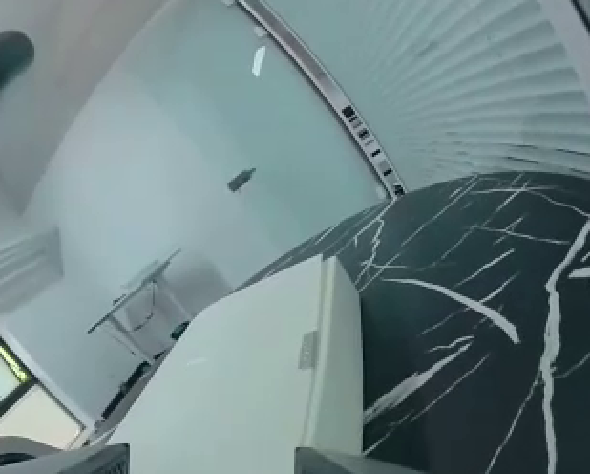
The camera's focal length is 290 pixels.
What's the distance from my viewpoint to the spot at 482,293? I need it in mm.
Depth: 225mm.

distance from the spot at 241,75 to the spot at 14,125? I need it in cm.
That's roughly 264.6cm.

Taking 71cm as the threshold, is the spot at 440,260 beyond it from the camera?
No

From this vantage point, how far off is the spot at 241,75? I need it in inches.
78.2in, roughly.

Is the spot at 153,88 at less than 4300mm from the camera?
Yes

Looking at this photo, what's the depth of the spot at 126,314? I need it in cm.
It's 279.1cm away.

